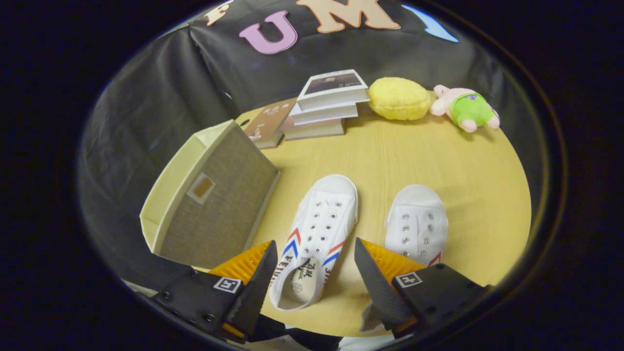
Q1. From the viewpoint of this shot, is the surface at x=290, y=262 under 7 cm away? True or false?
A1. False.

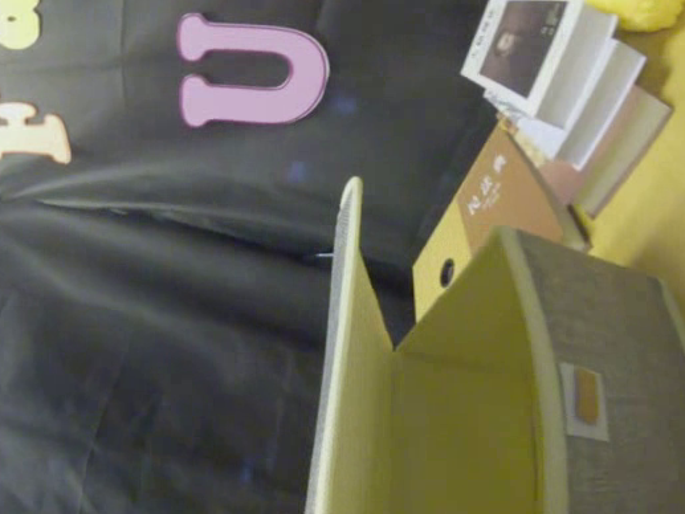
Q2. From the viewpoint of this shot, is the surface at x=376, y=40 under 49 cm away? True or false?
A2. False.

